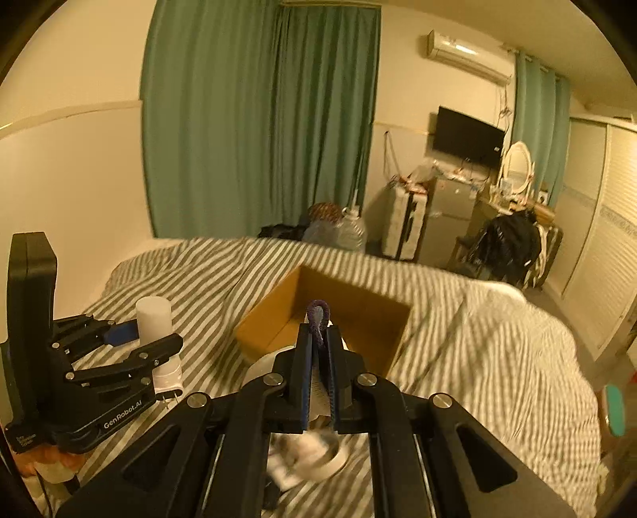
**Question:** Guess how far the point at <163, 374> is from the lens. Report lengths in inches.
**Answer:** About 6.5 inches.

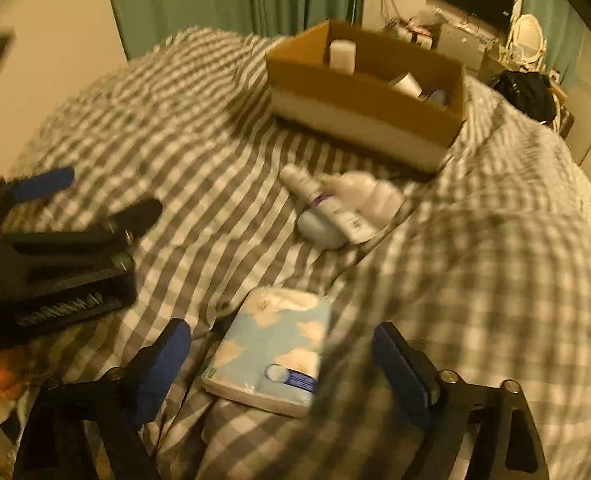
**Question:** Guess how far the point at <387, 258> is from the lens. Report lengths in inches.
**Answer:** About 7.1 inches.

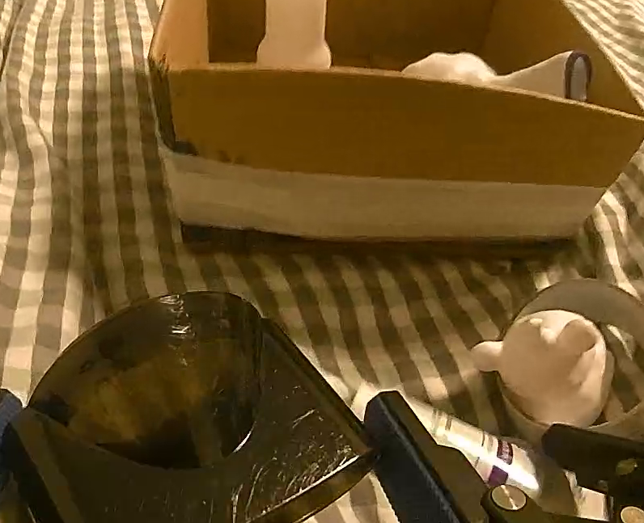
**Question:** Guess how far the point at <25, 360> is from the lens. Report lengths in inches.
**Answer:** About 5.6 inches.

